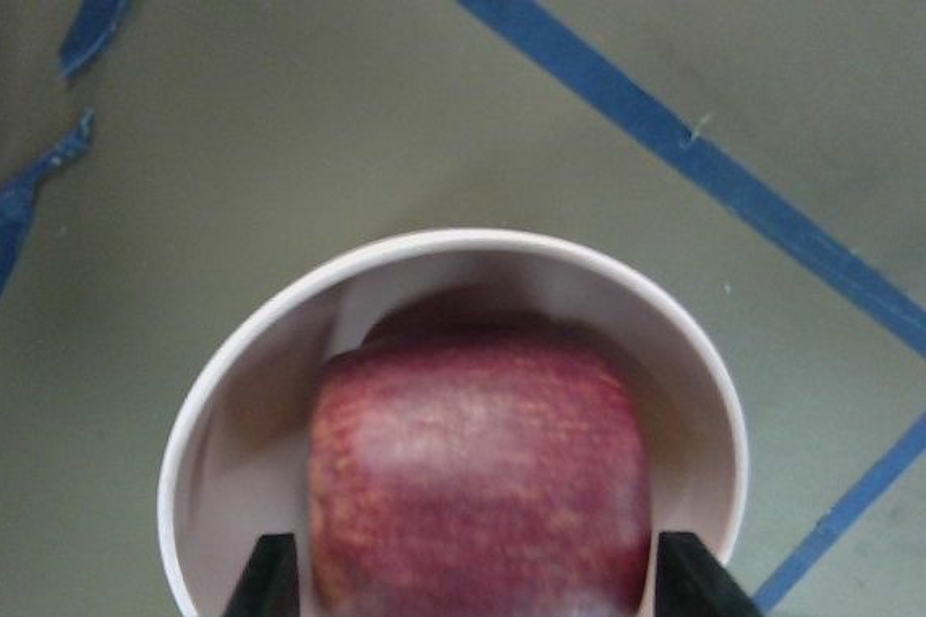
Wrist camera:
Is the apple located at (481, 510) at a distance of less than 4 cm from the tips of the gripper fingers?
yes
